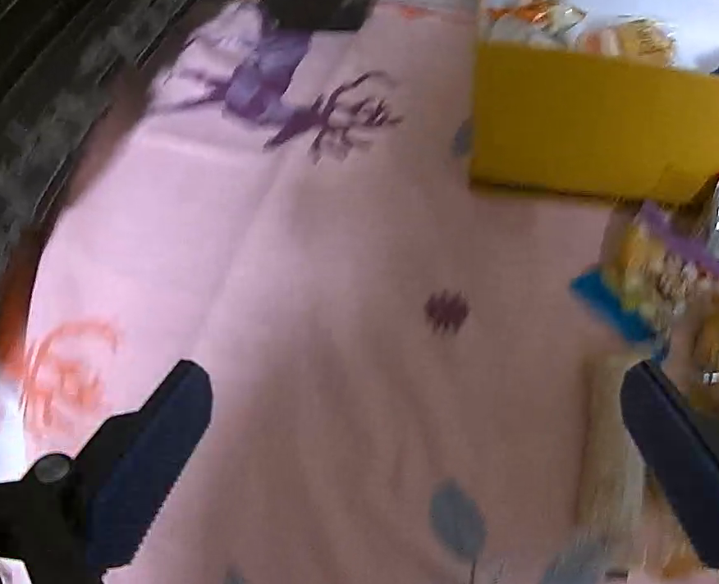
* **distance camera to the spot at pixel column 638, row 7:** 34.5 cm
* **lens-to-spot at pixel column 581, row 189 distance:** 27.9 cm
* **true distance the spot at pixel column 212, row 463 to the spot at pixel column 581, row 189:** 26.5 cm
